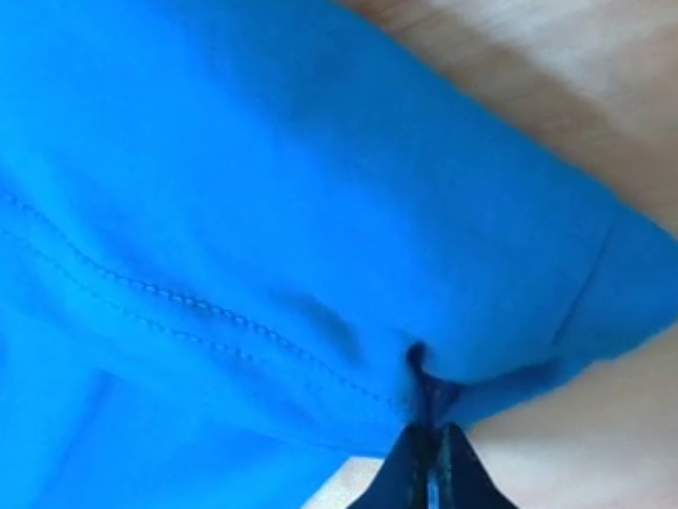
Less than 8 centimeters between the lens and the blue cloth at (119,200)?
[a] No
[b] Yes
[a]
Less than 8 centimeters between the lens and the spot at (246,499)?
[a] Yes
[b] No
[b]
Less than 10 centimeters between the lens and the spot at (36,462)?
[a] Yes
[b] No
[b]
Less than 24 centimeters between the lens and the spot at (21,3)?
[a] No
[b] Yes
[b]
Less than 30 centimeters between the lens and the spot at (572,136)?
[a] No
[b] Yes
[b]
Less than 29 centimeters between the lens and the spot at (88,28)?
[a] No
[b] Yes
[b]
